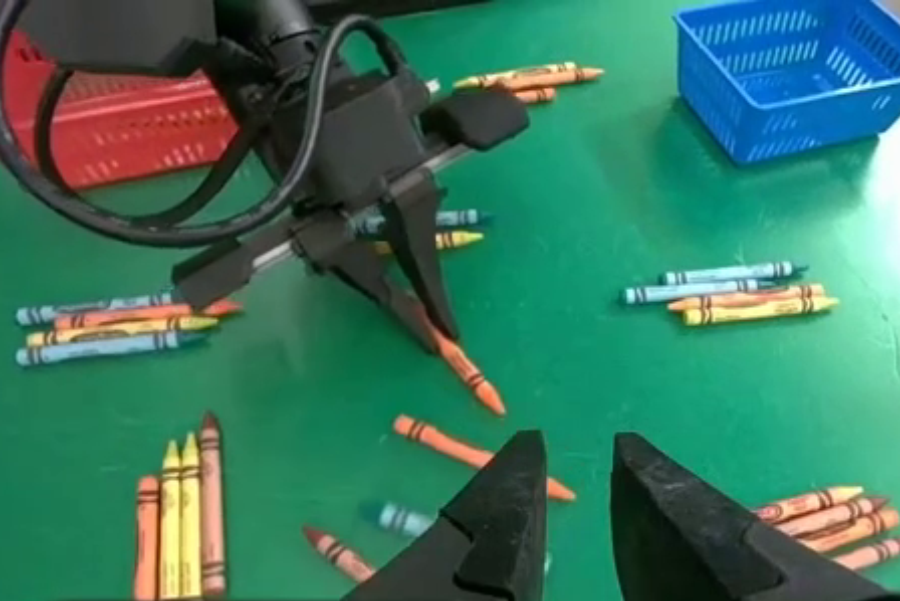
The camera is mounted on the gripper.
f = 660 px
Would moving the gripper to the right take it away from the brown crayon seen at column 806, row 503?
No
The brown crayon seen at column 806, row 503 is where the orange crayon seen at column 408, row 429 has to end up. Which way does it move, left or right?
right
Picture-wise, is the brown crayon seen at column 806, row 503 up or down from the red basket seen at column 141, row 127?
down
